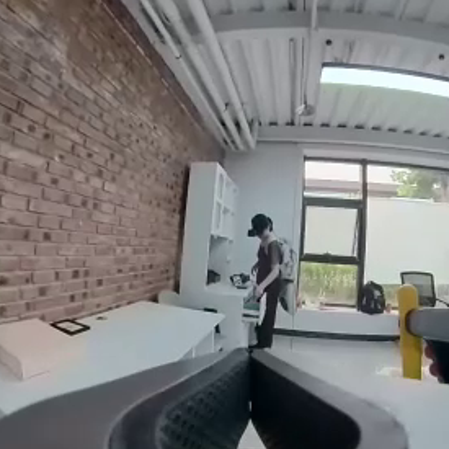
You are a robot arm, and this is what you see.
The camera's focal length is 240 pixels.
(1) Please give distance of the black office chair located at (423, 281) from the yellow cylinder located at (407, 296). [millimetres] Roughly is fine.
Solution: 3697 mm
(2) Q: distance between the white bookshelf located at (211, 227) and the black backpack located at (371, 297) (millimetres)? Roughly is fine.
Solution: 2556 mm
